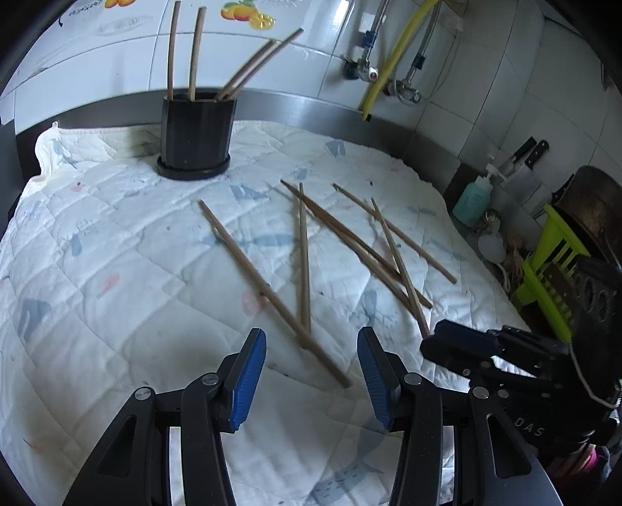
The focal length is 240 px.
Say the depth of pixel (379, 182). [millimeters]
Around 429mm.

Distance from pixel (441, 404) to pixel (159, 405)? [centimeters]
roughly 9.7cm

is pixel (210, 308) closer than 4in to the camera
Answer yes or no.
No

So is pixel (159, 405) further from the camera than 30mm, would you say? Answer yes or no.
Yes

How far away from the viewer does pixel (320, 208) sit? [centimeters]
I'd estimate 28.5cm.

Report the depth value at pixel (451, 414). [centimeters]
6.0cm, roughly.

